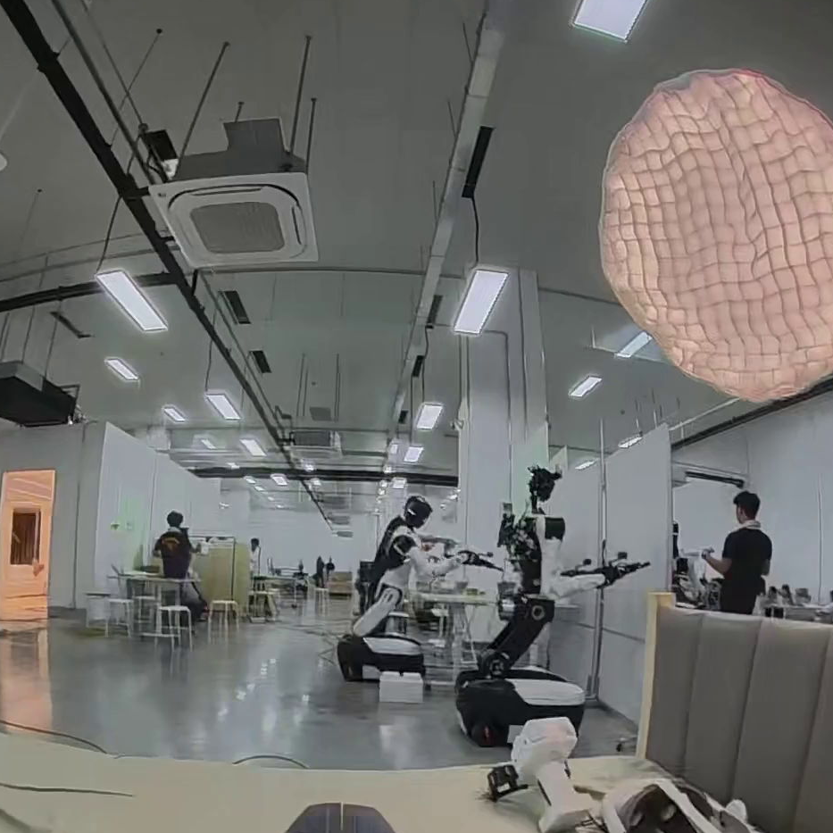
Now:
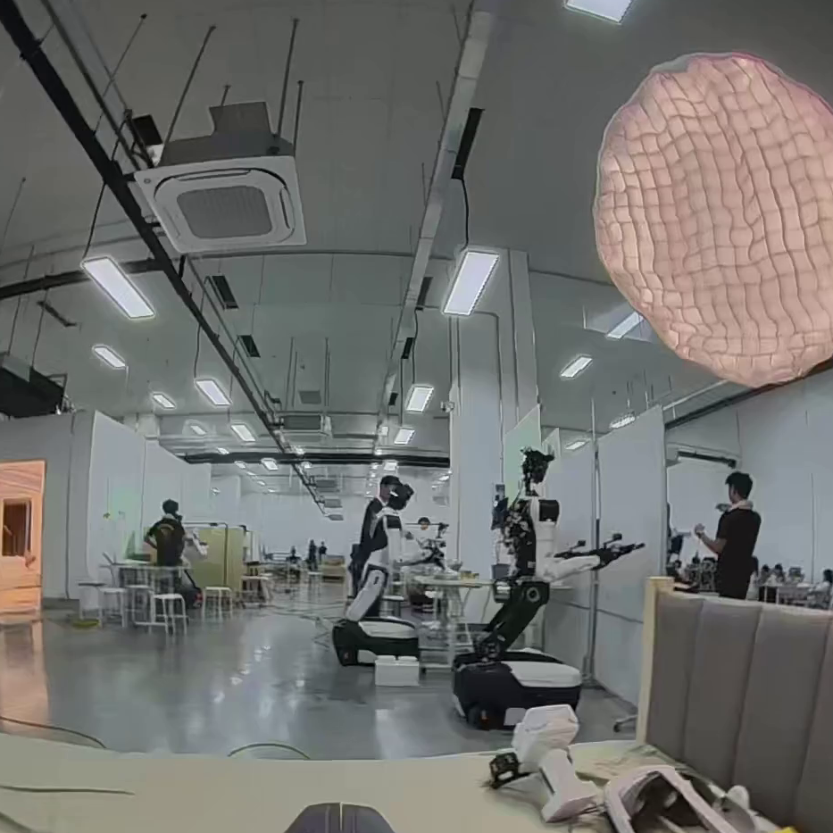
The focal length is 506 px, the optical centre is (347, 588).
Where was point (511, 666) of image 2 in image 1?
[514, 683]
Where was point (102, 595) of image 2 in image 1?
[108, 606]
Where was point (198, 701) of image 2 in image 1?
[203, 712]
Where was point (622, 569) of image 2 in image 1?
[627, 587]
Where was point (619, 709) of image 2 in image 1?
[621, 728]
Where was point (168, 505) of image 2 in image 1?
[172, 518]
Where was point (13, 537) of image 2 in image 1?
[22, 545]
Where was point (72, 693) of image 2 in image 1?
[76, 700]
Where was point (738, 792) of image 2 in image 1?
[736, 806]
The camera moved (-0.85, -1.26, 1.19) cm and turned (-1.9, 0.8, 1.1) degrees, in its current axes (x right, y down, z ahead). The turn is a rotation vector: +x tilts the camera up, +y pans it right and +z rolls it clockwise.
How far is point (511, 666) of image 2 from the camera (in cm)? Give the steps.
Match in image 1: (514, 683)
Lens distortion: too large to triangulate
Depth by eye ≈ 258.5 cm
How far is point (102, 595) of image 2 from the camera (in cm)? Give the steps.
Match in image 1: (108, 606)
Lens distortion: too large to triangulate
Depth by eye ≈ 612.6 cm
